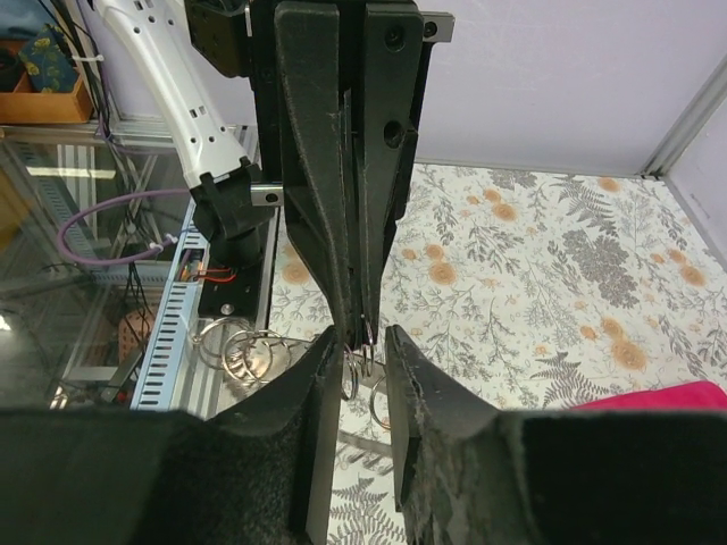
the point at (588,277) camera depth ... 66cm
measured depth of the point at (454,367) ... 54cm
depth reading for the point at (550,308) ... 61cm
the point at (613,352) camera range ... 58cm
viewer distance to the point at (25,361) ... 48cm
the point at (613,352) / the point at (454,367) distance ... 22cm
